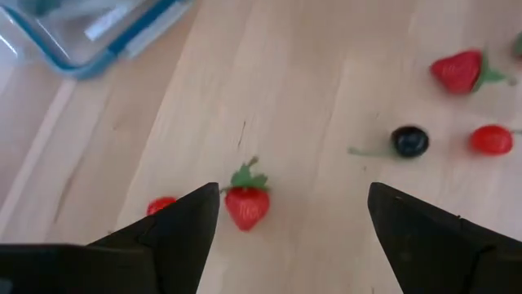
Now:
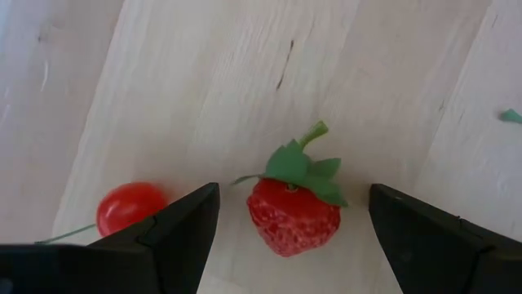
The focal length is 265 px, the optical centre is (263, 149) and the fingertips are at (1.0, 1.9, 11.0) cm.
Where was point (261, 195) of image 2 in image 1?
[230, 195]
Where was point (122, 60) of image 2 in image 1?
[157, 136]
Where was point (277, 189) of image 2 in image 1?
[238, 191]
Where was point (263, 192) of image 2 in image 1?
[231, 193]
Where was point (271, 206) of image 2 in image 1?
[235, 200]
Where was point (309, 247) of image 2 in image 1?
[256, 221]
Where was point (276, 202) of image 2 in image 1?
[238, 198]
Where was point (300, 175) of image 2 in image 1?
[248, 182]
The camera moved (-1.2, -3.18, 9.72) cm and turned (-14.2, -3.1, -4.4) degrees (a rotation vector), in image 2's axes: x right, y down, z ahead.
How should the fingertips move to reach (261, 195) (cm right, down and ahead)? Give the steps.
In image 1: (230, 195)
Lens distortion: small
With the camera's turn undone = (230, 195) rotated by (14.2, 3.1, 4.4) degrees = (244, 127)
Parallax in y = 127 - 195 = -68 px
Pixels from centre = 127 - 149 = -22 px
Depth = (focal length · move down - pixels from centre · move ahead) / parallax = (265 · (-3.18) - (-22) · 9.72) / (-68) = (-842.7 - (-213.84)) / (-68) = -628.86 / (-68) = 9.2 cm
Right of the camera = (x - centre x) · depth / focal length = (261 - 263) · 9.2 / 265 = -0.1 cm
Down from the camera = (y - centre y) · depth / focal length = (195 - 149) · 9.2 / 265 = 1.6 cm
Offset = (right, down, depth) - fingertips = (-0.1, 1.6, 9.2) - (1.0, 1.9, 11.0) = (-1.1, -0.3, -1.8) cm
Would closing now pinch that exact spot? yes
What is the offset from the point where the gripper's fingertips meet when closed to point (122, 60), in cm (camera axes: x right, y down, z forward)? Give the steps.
In image 1: (157, 136)
Lens distortion: small
With the camera's turn undone = (157, 136) rotated by (14.2, 3.1, 4.4) degrees = (173, 61)
Parallax in x = 173 - 122 = 51 px
Pixels from centre = 173 - 263 = -90 px
Depth = (focal length · move right - pixels from centre · move ahead) / parallax = (265 · (-1.2) - (-90) · 9.72) / 51 = (-318 - (-874.8)) / 51 = 556.8 / 51 = 10.9 cm
Right of the camera = (x - centre x) · depth / focal length = (122 - 263) · 10.9 / 265 = -5.8 cm
Down from the camera = (y - centre y) · depth / focal length = (60 - 149) · 10.9 / 265 = -3.7 cm
Offset = (right, down, depth) - fingertips = (-5.8, -3.7, 10.9) - (1.0, 1.9, 11.0) = (-6.8, -5.6, -0.1) cm
Would closing now pinch that exact spot? no
